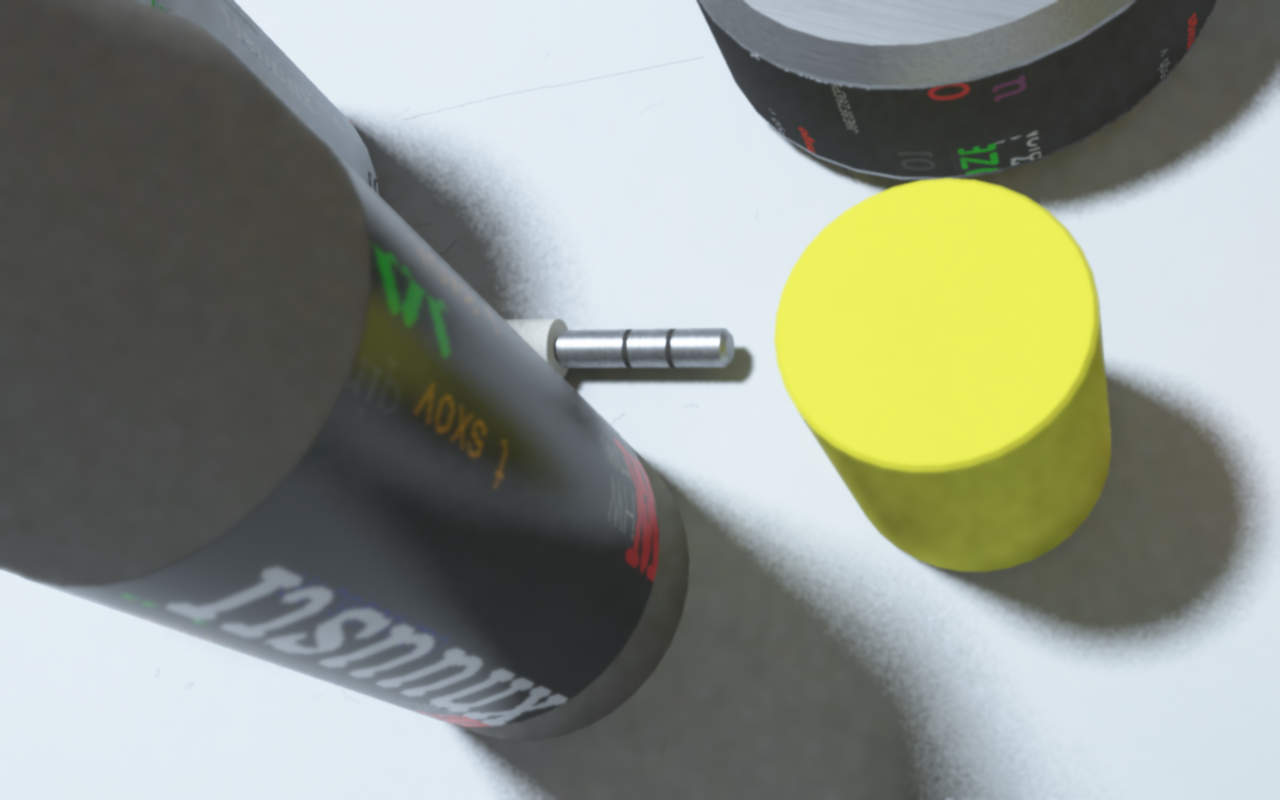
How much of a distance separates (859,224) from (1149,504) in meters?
0.062

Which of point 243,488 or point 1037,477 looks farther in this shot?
point 1037,477

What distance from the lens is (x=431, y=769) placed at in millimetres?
215

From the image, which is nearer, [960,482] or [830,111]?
[960,482]

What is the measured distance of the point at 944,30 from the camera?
7.53 inches

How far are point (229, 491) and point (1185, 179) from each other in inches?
6.11

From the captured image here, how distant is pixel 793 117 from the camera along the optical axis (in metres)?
0.219

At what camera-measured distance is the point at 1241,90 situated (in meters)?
0.211

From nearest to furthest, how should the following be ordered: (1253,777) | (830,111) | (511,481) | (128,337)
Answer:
1. (128,337)
2. (511,481)
3. (1253,777)
4. (830,111)

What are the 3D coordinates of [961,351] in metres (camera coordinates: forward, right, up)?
(0.161, 0.038, 0.006)

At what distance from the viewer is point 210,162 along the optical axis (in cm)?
10.8

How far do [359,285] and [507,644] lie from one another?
62mm

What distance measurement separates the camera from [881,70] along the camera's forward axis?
0.641ft

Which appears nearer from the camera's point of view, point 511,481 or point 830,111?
point 511,481

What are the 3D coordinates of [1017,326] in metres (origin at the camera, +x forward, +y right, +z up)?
(0.159, 0.044, 0.009)

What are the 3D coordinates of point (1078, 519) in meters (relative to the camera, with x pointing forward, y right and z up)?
(0.192, 0.062, -0.017)

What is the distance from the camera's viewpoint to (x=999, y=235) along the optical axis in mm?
164

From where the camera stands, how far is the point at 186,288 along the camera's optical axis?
0.106 meters

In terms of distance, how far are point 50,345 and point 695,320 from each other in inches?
5.45

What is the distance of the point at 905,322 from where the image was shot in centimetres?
16.4

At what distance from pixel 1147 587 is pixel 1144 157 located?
2.68 inches

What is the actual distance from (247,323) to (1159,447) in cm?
13.6

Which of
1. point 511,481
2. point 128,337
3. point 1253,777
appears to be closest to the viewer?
point 128,337
